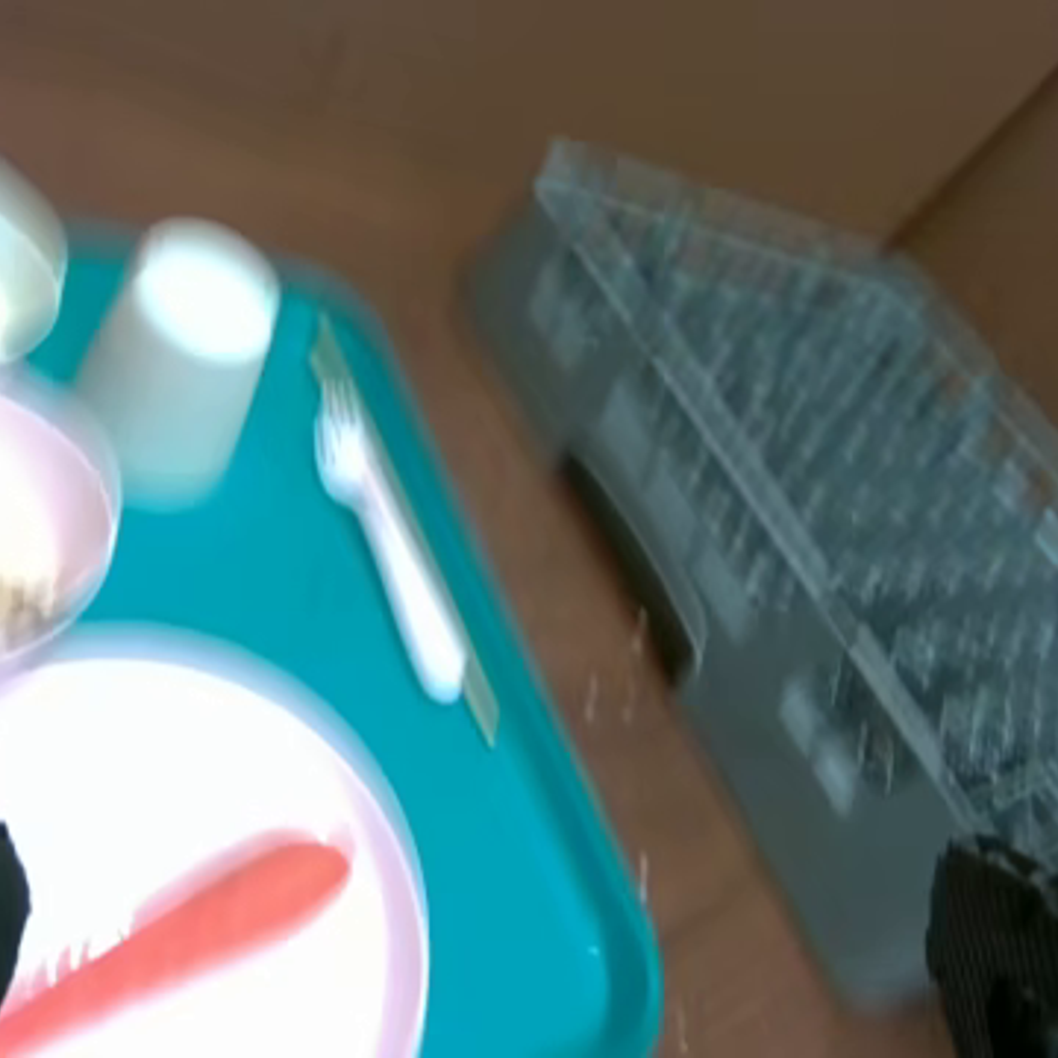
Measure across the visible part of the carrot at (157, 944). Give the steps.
Actual size ≈ 2.4 cm
Edge pixels: (141, 914), (179, 984)
Size in the image = sqrt((179 - 141)^2 + (984 - 914)^2) = 80 px
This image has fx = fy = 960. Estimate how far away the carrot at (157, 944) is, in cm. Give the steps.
Distance = focal length * actual size / size in the image = 960 * 2.4 / 80 = 28.8 cm
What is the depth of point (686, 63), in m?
0.722
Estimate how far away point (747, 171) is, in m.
0.846
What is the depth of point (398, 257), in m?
0.638
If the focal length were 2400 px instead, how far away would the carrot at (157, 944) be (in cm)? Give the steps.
Distance = focal length * actual size / size in the image = 2400 * 2.4 / 80 = 72.0 cm
